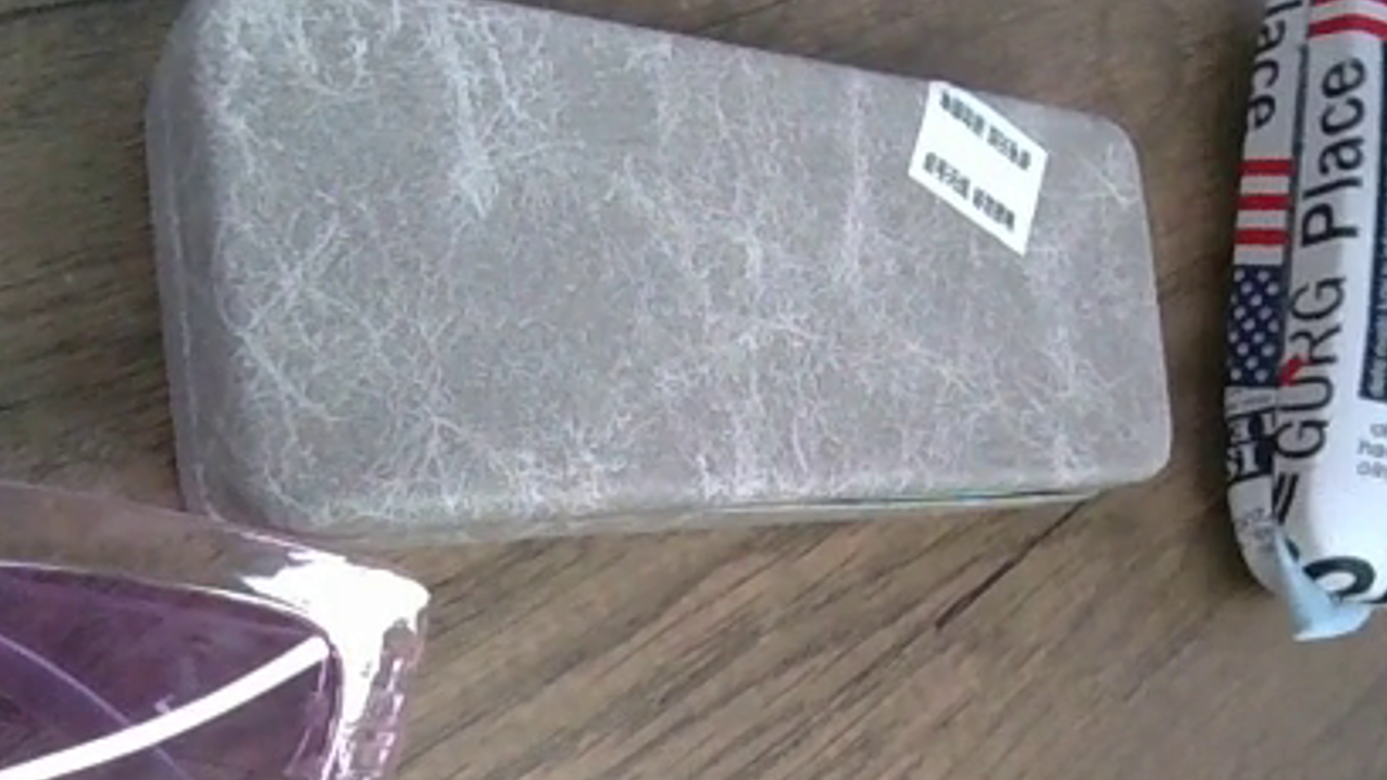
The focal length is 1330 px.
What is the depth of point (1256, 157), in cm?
29.7
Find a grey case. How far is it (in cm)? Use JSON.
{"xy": [513, 273], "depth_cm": 16.4}
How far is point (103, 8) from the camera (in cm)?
17.1
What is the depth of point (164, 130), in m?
0.160
